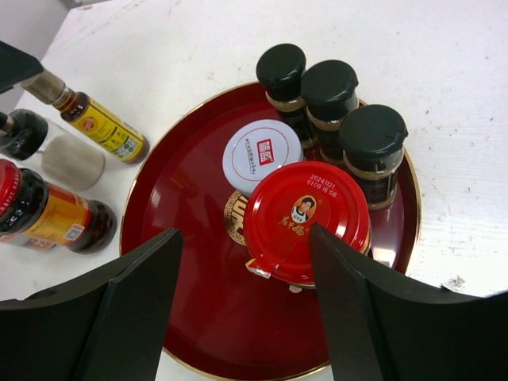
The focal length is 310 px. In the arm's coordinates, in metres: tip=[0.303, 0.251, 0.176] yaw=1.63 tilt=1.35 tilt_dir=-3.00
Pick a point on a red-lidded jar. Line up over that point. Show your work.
Red-lidded jar: pixel (305, 221)
Going straight down, the gripper lands at: (256, 242)
Error right in the image ≈ 0.027 m
Error up in the image ≈ 0.008 m
Image right, in the arm's axes = (cos(yaw), sin(yaw)) = (cos(1.63), sin(1.63)) = (-0.059, 0.998)
Image up, in the arm's axes = (-sin(yaw), cos(yaw)) = (-0.998, -0.059)
Move = error right × image right + error up × image up = 0.027 × (-0.059, 0.998) + 0.008 × (-0.998, -0.059) = (-0.010, 0.026) m
Target = tip + move = (0.303, 0.251) + (-0.010, 0.026) = (0.293, 0.277) m
Distance to move = √((-0.010)² + 0.026²) = 0.028 m
Already lined up (within 0.02 m)? 0.028 ≥ 0.02, so no
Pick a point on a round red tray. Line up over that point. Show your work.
Round red tray: pixel (198, 317)
Going straight down, the gripper lands at: (256, 242)
Error right in the image ≈ -0.112 m
Error up in the image ≈ -0.021 m
Image right, in the arm's axes = (cos(yaw), sin(yaw)) = (cos(1.63), sin(1.63)) = (-0.059, 0.998)
Image up, in the arm's axes = (-sin(yaw), cos(yaw)) = (-0.998, -0.059)
Move = error right × image right + error up × image up = -0.112 × (-0.059, 0.998) + (-0.021) × (-0.998, -0.059) = (0.028, -0.111) m
Target = tip + move = (0.303, 0.251) + (0.028, -0.111) = (0.331, 0.140) m
Distance to move = √(0.028² + (-0.111)²) = 0.114 m
Already lined up (within 0.02 m)? 0.114 ≥ 0.02, so no
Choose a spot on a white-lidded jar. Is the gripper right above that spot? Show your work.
White-lidded jar: pixel (262, 151)
Going straight down, the gripper lands at: (256, 242)
Error right in the image ≈ -0.008 m
Error up in the image ≈ 0.082 m
Image right, in the arm's axes = (cos(yaw), sin(yaw)) = (cos(1.63), sin(1.63)) = (-0.059, 0.998)
Image up, in the arm's axes = (-sin(yaw), cos(yaw)) = (-0.998, -0.059)
Move = error right × image right + error up × image up = -0.008 × (-0.059, 0.998) + 0.082 × (-0.998, -0.059) = (-0.081, -0.013) m
Target = tip + move = (0.303, 0.251) + (-0.081, -0.013) = (0.222, 0.238) m
Distance to move = √((-0.081)² + (-0.013)²) = 0.082 m
Lined up (within 0.02 m)? 0.082 ≥ 0.02, so no
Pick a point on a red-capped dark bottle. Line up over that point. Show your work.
Red-capped dark bottle: pixel (55, 218)
Going straight down, the gripper lands at: (256, 242)
Error right in the image ≈ -0.236 m
Error up in the image ≈ 0.070 m
Image right, in the arm's axes = (cos(yaw), sin(yaw)) = (cos(1.63), sin(1.63)) = (-0.059, 0.998)
Image up, in the arm's axes = (-sin(yaw), cos(yaw)) = (-0.998, -0.059)
Move = error right × image right + error up × image up = -0.236 × (-0.059, 0.998) + 0.070 × (-0.998, -0.059) = (-0.056, -0.240) m
Target = tip + move = (0.303, 0.251) + (-0.056, -0.240) = (0.247, 0.011) m
Distance to move = √((-0.056)² + (-0.240)²) = 0.246 m
Already lined up (within 0.02 m)? 0.246 ≥ 0.02, so no
